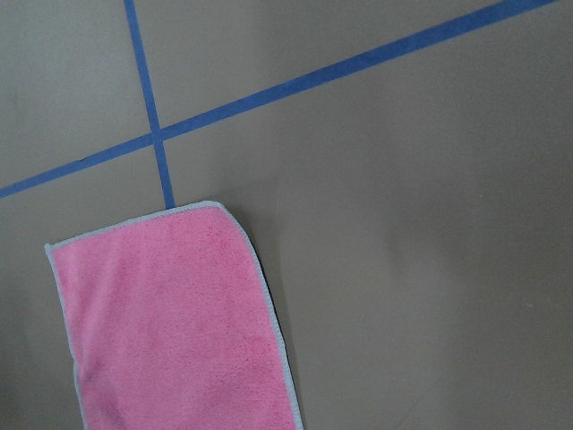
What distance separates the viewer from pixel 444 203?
251 mm

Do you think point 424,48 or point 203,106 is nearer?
point 424,48

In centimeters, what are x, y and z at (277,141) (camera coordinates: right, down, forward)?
(-0.6, -5.2, 29.7)

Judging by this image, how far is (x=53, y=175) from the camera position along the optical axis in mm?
406

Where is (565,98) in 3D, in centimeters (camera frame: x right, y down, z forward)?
(15.0, -6.2, 22.1)

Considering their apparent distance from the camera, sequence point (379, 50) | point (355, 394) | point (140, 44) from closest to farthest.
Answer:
point (379, 50) → point (355, 394) → point (140, 44)

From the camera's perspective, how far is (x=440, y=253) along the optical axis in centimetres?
25.5

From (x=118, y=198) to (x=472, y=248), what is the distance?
291 millimetres

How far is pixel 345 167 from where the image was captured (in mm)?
277

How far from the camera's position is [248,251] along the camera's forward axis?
0.311 meters

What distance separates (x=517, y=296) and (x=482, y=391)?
63 millimetres

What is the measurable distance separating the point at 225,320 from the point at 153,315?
0.077m

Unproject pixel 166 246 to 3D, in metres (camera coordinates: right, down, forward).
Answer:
(-0.100, 0.028, 0.345)

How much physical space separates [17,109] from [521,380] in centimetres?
49.7

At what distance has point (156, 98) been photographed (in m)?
0.343

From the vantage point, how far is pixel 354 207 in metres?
0.276

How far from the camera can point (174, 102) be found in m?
0.335

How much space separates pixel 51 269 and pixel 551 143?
17.32 inches

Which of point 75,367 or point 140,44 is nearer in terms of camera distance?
point 140,44

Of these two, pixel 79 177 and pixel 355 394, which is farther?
pixel 79 177

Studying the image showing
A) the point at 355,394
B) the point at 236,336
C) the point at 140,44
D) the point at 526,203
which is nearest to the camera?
the point at 526,203

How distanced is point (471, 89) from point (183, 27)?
221mm

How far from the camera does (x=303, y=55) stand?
0.932 ft
